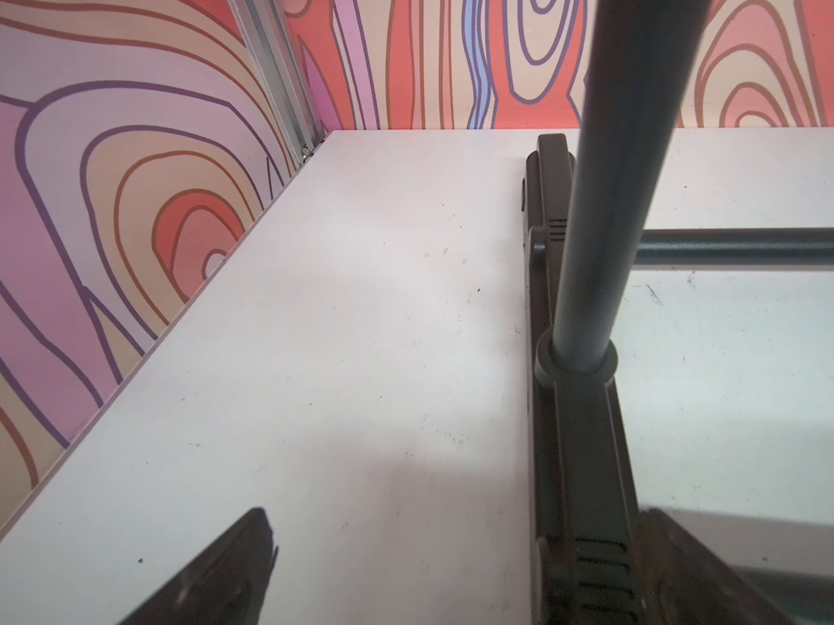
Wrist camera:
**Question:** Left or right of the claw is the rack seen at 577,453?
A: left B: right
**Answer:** B

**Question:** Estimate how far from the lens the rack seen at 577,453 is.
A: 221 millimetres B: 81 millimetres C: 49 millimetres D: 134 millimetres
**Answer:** D

